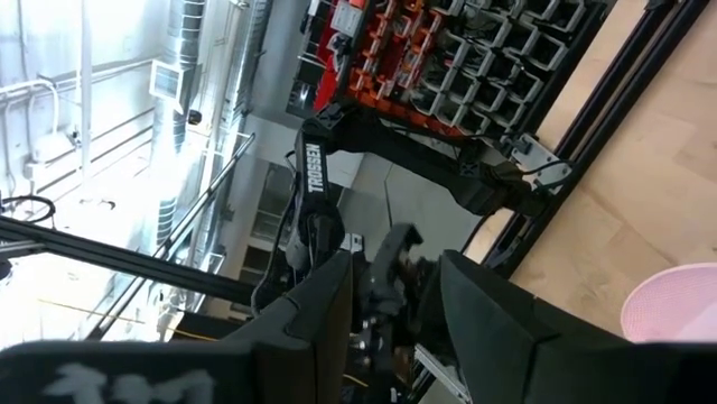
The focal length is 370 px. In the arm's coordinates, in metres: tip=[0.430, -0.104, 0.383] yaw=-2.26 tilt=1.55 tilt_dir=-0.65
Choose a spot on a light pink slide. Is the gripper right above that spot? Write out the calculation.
Light pink slide: at (670, 304)
Spot straight below the gripper: right of the picture
Error right in the picture ≈ -0.017 m
Error up in the picture ≈ 0.094 m
Picture right, in the arm's axes = (cos(yaw), sin(yaw)) = (cos(-2.26), sin(-2.26)) = (-0.636, -0.772)
Picture up, in the arm's axes = (-sin(yaw), cos(yaw)) = (0.772, -0.636)
Move = error right * picture right + error up * picture up = -0.017 * (-0.636, -0.772) + 0.094 * (0.772, -0.636) = (0.083, -0.047) m
Target = tip + move = (0.430, -0.104) + (0.083, -0.047) = (0.513, -0.151) m
Length of the move = sqrt(0.083^2 + (-0.047)^2) = 0.095 m
Lined up (within 0.02 m)? 0.095 >= 0.02, so no
